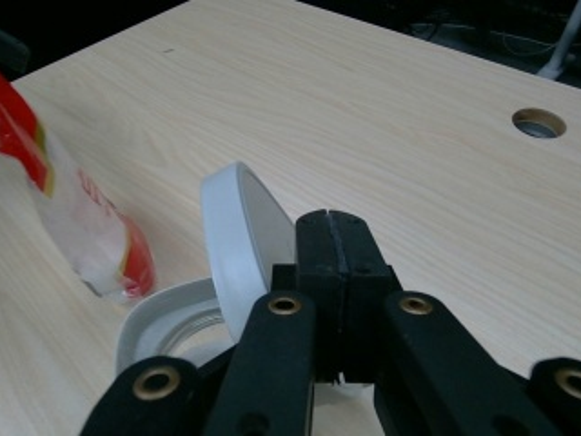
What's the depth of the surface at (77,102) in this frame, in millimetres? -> 468
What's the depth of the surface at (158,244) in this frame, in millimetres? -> 325
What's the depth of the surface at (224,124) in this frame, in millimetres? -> 421
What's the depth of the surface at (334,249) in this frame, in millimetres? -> 91
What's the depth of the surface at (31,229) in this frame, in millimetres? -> 345
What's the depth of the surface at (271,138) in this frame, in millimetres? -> 400
